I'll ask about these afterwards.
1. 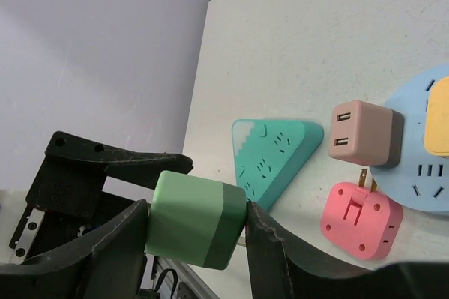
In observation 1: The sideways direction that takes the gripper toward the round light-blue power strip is right.
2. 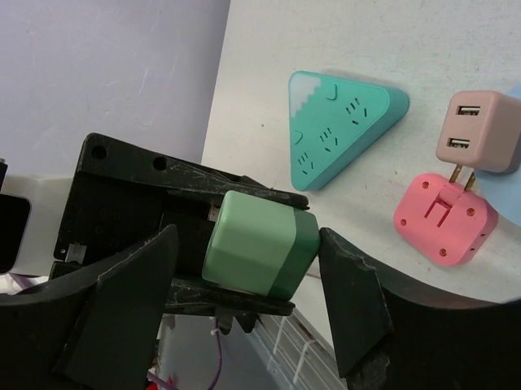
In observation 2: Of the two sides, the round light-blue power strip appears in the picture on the right.
